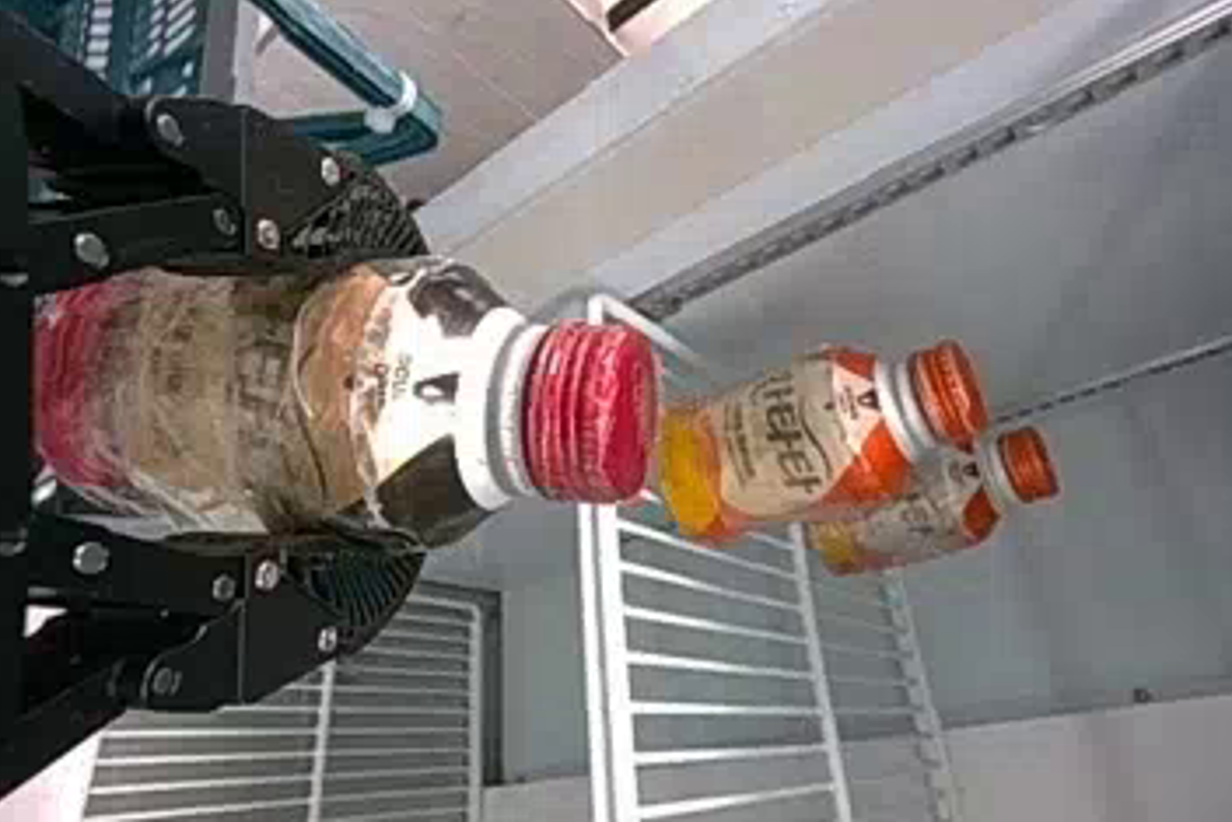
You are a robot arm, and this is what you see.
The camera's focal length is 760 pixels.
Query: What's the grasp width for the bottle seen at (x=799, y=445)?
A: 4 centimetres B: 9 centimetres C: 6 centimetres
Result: C
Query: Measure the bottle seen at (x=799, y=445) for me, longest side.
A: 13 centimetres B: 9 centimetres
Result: A
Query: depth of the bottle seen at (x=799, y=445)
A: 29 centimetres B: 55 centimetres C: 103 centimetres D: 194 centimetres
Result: A
